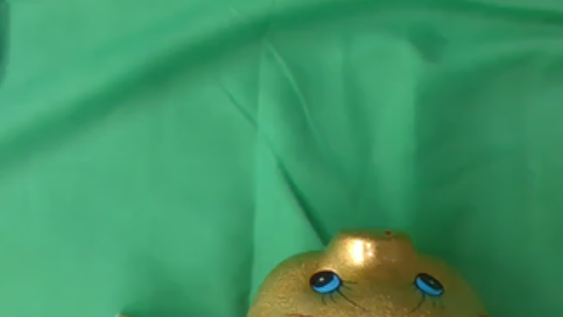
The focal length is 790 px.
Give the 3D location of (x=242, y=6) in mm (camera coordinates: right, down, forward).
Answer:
(-21, -81, 422)

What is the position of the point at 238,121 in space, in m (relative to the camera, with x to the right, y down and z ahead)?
(-0.023, -0.020, 0.422)

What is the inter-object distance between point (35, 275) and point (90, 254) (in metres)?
0.031

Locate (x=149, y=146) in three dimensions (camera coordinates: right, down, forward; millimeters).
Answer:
(-71, -7, 418)

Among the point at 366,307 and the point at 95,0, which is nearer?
the point at 366,307

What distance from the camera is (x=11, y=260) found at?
41.2 centimetres

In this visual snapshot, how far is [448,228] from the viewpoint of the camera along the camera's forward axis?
43.0 cm

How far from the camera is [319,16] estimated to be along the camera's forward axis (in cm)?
42.5

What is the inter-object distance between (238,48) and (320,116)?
0.057 metres

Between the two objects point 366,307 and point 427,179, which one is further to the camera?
point 427,179

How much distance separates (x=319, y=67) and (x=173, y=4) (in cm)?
8.5

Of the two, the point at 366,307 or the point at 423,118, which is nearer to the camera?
the point at 366,307

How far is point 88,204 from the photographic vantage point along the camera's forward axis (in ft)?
1.364

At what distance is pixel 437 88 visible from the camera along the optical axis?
0.429 meters

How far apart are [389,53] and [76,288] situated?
0.685 feet

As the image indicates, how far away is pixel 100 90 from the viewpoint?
416mm

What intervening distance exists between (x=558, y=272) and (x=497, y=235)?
3.8 centimetres

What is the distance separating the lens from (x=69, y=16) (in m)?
0.415

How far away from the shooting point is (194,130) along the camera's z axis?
42.0cm

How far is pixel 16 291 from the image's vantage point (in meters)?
0.413
